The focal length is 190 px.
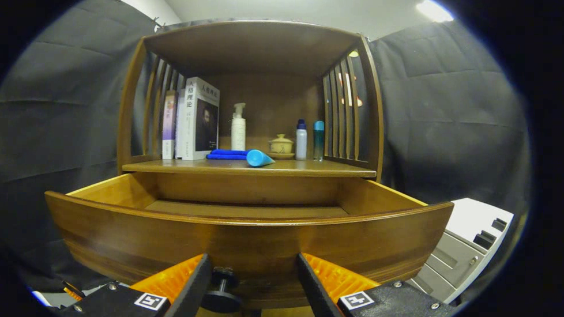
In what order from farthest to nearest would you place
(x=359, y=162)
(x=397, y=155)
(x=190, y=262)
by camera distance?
(x=397, y=155) > (x=359, y=162) > (x=190, y=262)

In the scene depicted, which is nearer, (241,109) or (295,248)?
(295,248)

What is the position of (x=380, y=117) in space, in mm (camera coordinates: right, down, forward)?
(212, -103, 354)

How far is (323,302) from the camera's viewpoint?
0.072m

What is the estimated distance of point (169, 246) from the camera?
0.405 ft

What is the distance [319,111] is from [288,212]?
0.479 metres

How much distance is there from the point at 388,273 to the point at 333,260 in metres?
0.100

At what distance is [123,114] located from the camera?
0.989 feet

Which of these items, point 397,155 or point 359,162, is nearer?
point 359,162

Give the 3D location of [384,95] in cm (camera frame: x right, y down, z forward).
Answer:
(75.2, -52.4, 114.0)

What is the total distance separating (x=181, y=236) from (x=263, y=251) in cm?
6.9

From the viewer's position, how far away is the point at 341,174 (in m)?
0.366

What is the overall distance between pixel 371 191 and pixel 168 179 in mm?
490

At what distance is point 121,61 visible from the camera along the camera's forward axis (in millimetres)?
687

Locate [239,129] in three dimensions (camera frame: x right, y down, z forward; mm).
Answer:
(-133, -109, 591)

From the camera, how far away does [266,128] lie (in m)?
0.703

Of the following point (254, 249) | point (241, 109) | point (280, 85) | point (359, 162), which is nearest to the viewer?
point (254, 249)

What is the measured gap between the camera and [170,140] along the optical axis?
1.590 feet

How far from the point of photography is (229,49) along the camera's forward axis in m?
0.445

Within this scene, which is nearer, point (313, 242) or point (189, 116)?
point (313, 242)

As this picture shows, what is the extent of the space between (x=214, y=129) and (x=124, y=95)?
33.5cm

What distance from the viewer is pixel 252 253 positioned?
0.133m

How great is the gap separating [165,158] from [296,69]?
1.822ft
